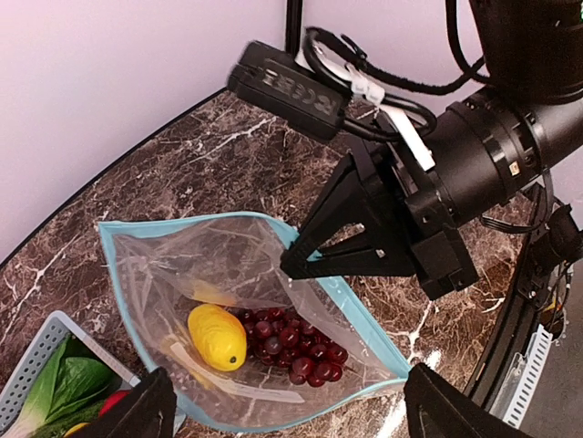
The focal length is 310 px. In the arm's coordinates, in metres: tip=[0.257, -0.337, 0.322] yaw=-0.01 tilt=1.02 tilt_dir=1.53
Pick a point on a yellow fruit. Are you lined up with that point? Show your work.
Yellow fruit: pixel (217, 333)
Spot straight below the gripper: (276, 402)
Error right in the picture ≈ -0.059 m
Error up in the picture ≈ 0.062 m
Picture right, in the arm's axes = (cos(yaw), sin(yaw)) = (cos(-0.01), sin(-0.01)) = (1.000, -0.010)
Picture up, in the arm's axes = (-sin(yaw), cos(yaw)) = (0.010, 1.000)
Move = error right · picture right + error up · picture up = -0.059 · (1.000, -0.010) + 0.062 · (0.010, 1.000) = (-0.058, 0.063) m
New position = tip + move = (0.257, -0.337) + (-0.058, 0.063) = (0.199, -0.274) m
Length of the move = √((-0.058)² + 0.063²) = 0.086 m
Lined up (within 0.02 m)? 0.086 ≥ 0.02, so no
